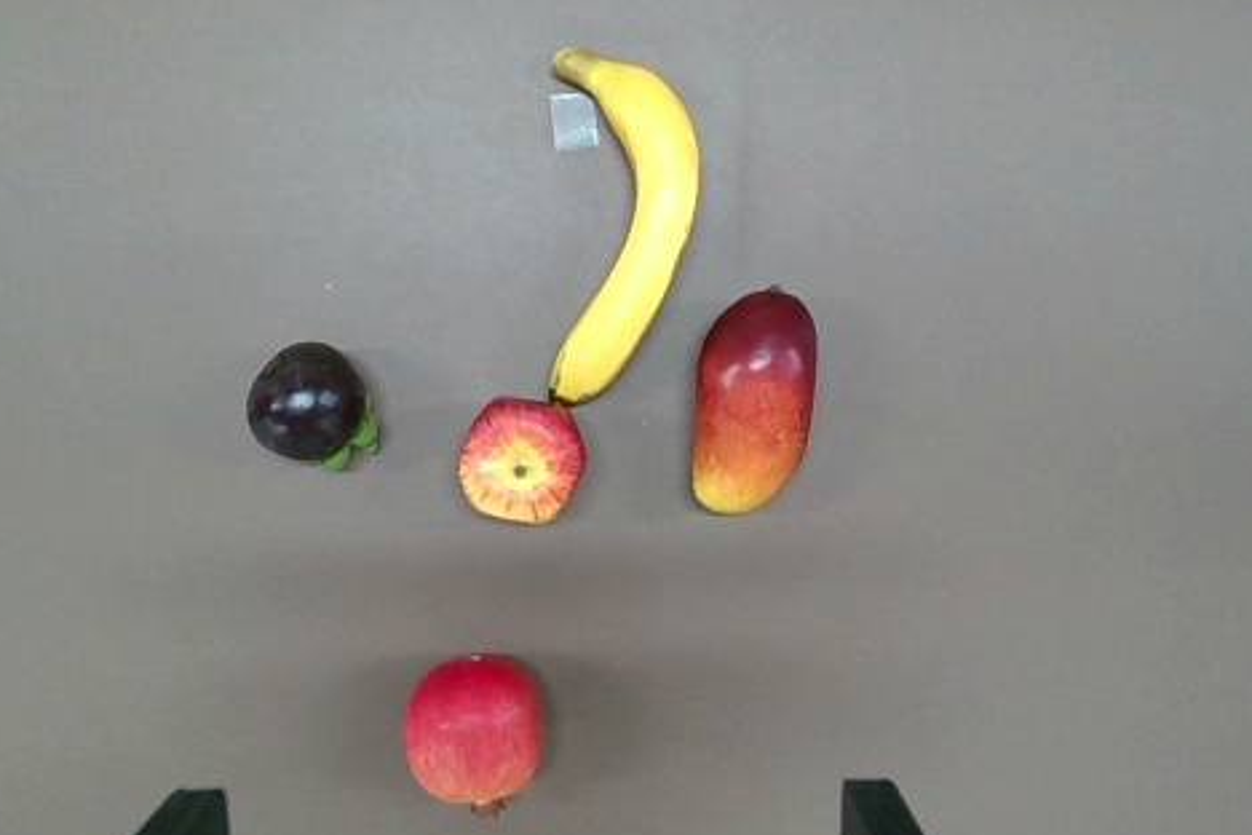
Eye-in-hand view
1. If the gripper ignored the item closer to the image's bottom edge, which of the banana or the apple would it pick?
the banana
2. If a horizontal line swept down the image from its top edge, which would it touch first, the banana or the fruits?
the banana
